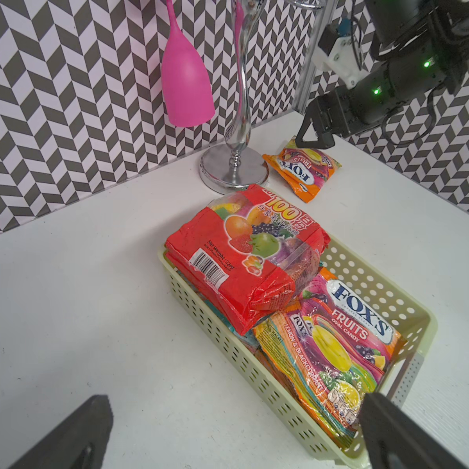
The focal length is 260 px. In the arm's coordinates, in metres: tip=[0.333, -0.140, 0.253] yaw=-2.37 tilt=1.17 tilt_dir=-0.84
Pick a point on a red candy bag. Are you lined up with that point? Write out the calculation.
Red candy bag: pixel (249, 248)
Going straight down, the gripper lands at: (200, 454)
Gap right in the image ≈ 0.046 m
Gap up in the image ≈ 0.178 m
Image right, in the arm's axes = (cos(yaw), sin(yaw)) = (cos(-2.37), sin(-2.37)) = (-0.717, -0.697)
Image up, in the arm's axes = (-sin(yaw), cos(yaw)) = (0.697, -0.717)
Move = gap right × image right + gap up × image up = 0.046 × (-0.717, -0.697) + 0.178 × (0.697, -0.717) = (0.091, -0.160) m
New position = tip + move = (0.333, -0.140) + (0.091, -0.160) = (0.424, -0.300) m
Length of the move = √(0.091² + (-0.160)²) = 0.184 m
Lined up (within 0.02 m)? 0.184 ≥ 0.02, so no
